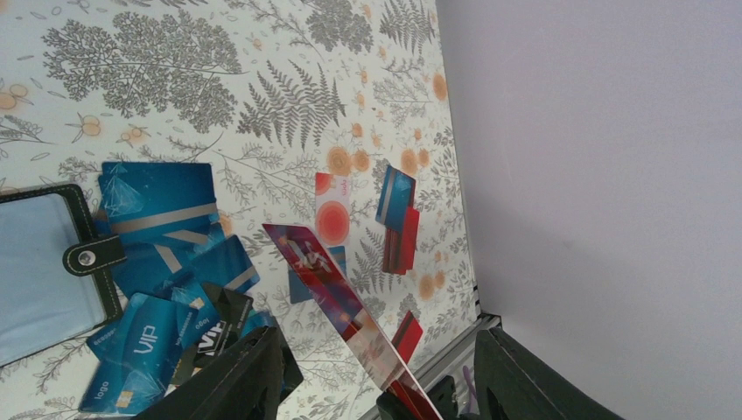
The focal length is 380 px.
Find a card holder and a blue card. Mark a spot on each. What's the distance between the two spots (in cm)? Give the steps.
Card holder: pixel (58, 289), depth ≈ 25.1 cm
Blue card: pixel (135, 371), depth ≈ 28.9 cm
Offset in the image plane ≈ 7.7 cm
Depth offset = 28.9 - 25.1 = 3.8 cm
Distance = √(offset in the image plane² + depth offset²) = √(7.7² + 3.8²) = 8.6 cm
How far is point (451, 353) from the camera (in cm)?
63.9
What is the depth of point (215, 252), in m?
0.343
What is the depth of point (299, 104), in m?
0.427
